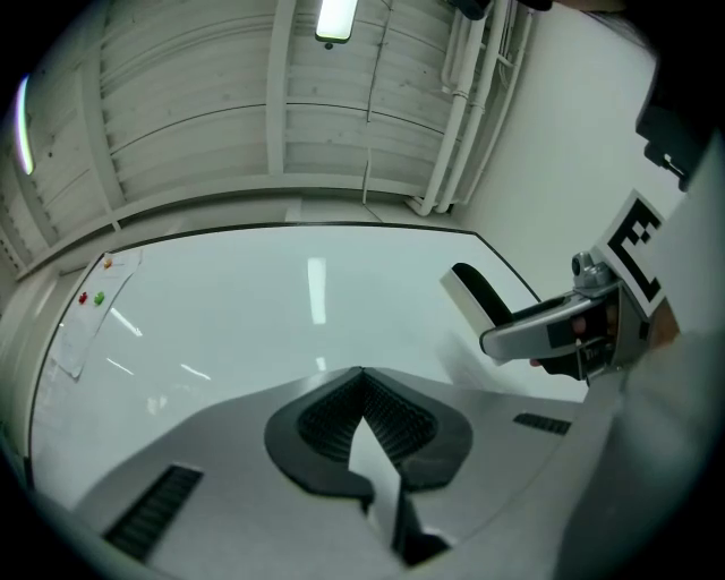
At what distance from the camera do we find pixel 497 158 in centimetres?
96.5

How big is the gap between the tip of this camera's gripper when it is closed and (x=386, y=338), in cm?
11.1

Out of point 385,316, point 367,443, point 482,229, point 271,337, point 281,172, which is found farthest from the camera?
point 482,229

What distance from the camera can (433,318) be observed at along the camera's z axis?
24.9cm

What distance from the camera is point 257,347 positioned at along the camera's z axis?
17.9 centimetres

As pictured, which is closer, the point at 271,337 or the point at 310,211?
the point at 271,337

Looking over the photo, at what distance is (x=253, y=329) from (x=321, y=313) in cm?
9.0

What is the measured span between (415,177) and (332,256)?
1599 mm

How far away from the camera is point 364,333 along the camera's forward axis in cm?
21.7

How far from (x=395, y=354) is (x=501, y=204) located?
1558mm

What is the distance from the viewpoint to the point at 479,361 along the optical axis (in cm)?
20.9

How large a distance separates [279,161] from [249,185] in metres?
0.27

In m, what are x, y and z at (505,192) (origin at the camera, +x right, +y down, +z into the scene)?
(1.122, -0.751, 0.994)

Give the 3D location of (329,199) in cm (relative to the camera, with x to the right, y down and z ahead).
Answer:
(-26.4, -71.9, 129.0)

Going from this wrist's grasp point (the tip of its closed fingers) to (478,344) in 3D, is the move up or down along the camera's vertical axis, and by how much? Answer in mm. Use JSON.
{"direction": "down", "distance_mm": 35}

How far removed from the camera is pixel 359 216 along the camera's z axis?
3.806 ft

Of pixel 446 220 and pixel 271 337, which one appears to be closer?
pixel 271 337

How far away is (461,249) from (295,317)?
0.43 meters

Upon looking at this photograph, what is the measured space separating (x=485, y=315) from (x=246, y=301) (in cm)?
28.9

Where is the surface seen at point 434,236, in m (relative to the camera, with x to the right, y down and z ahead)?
(0.196, -0.141, 0.431)

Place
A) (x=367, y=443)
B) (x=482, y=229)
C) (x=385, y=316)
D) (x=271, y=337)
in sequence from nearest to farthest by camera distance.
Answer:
(x=367, y=443), (x=271, y=337), (x=385, y=316), (x=482, y=229)

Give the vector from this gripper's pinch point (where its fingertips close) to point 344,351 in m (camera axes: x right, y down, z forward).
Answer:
(-0.028, 0.023, 0.087)

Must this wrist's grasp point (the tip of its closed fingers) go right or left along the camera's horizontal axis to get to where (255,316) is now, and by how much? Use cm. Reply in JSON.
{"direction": "left", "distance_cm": 14.8}

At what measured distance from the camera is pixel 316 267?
0.28 m

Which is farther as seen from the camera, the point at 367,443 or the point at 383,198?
the point at 383,198

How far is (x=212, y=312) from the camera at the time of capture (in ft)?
0.63

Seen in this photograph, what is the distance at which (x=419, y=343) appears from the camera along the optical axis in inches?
8.59
